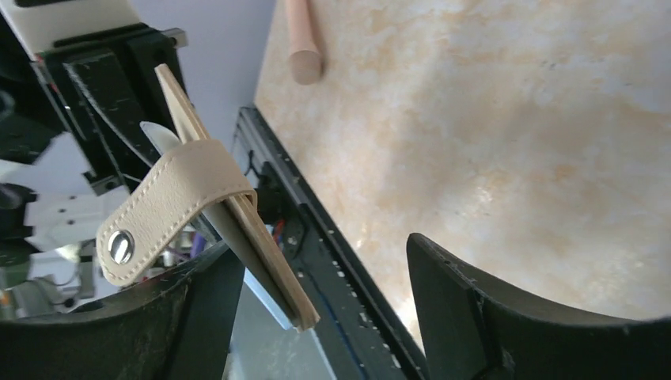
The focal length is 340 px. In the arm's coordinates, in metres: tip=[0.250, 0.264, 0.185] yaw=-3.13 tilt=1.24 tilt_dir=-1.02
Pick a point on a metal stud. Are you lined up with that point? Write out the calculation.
Metal stud: pixel (119, 243)
Spot straight below the gripper: (326, 239)
Error right in the picture ~ -0.004 m
Error up in the picture ~ 0.001 m
Picture right, in the arm's axes = (cos(yaw), sin(yaw)) = (cos(-3.13), sin(-3.13)) = (-1.000, -0.012)
Picture up, in the arm's axes = (-sin(yaw), cos(yaw)) = (0.012, -1.000)
Move = error right * picture right + error up * picture up = -0.004 * (-1.000, -0.012) + 0.001 * (0.012, -1.000) = (0.004, -0.001) m
Goal = tip + move = (0.250, 0.264) + (0.004, -0.001) = (0.254, 0.263) m
Length of the move = sqrt(0.004**2 + (-0.001)**2) = 0.004 m
Lined up (within 0.02 m)? 0.004 < 0.02, so yes
